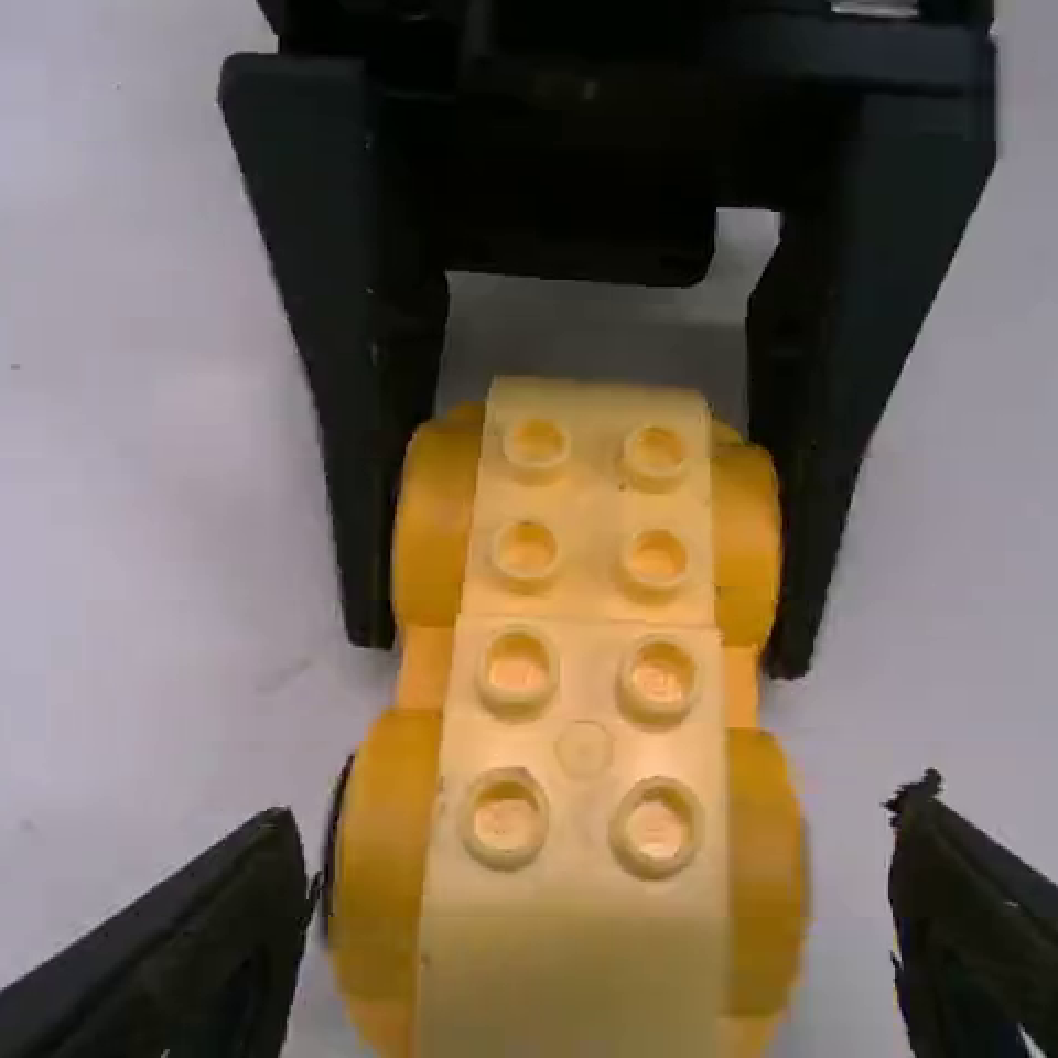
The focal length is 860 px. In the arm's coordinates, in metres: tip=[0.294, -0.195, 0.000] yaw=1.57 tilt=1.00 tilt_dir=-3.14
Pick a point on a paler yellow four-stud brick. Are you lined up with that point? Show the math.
Paler yellow four-stud brick: pixel (571, 836)
Going straight down, the gripper lands at: (598, 849)
Error right in the picture ≈ -0.002 m
Error up in the picture ≈ 0.001 m
Picture right, in the arm's axes = (cos(yaw), sin(yaw)) = (cos(1.57), sin(1.57)) = (0.001, 1.000)
Picture up, in the arm's axes = (-sin(yaw), cos(yaw)) = (-1.000, 0.001)
Move = error right * picture right + error up * picture up = -0.002 * (0.001, 1.000) + 0.001 * (-1.000, 0.001) = (-0.001, -0.002) m
New position = tip + move = (0.294, -0.195) + (-0.001, -0.002) = (0.293, -0.197) m
Length of the move = sqrt((-0.001)^2 + (-0.002)^2) = 0.002 m
Lined up (within 0.02 m)? 0.002 < 0.02, so yes
